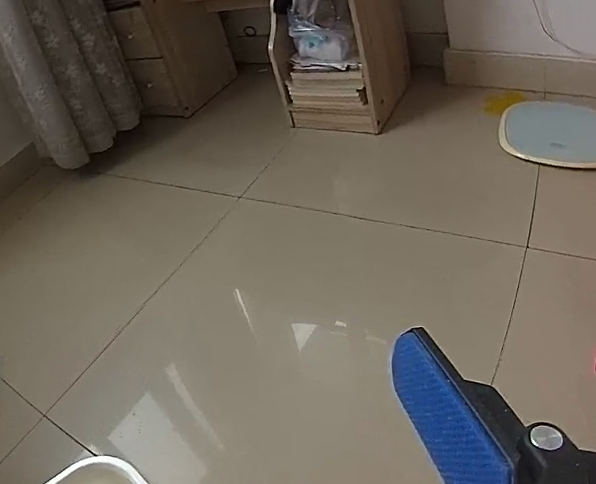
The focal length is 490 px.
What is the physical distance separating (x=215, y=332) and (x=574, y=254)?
0.611m

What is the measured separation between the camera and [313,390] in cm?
67.2

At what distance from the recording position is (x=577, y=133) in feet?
3.052

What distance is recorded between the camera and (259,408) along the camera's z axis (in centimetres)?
66.4

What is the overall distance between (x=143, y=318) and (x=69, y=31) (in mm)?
778

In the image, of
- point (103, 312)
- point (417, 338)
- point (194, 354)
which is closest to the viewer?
point (417, 338)

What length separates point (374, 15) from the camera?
99.9 centimetres

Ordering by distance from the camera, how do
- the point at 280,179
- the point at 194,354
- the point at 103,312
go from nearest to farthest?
the point at 194,354 < the point at 103,312 < the point at 280,179

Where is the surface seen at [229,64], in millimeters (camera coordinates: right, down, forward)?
(-211, -575, 1507)

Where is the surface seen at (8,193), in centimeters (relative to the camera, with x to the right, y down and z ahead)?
(-85.8, -13.8, 128.1)

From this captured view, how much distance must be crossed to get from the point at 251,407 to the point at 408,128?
734 mm

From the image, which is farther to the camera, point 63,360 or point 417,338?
point 63,360

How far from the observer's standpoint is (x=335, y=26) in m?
0.987

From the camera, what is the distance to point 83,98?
3.793 ft

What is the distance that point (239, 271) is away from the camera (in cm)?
88.0

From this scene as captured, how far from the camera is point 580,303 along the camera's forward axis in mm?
662

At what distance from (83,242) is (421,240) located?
0.725 m

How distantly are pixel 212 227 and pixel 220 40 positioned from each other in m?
0.761

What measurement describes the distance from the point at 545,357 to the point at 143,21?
122.3 cm

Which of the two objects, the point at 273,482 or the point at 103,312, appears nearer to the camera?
the point at 273,482

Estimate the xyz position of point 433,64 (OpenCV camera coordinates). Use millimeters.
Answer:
(395, -482, 1282)

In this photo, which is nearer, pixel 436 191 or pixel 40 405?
pixel 40 405

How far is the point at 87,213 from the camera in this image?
1.119 metres
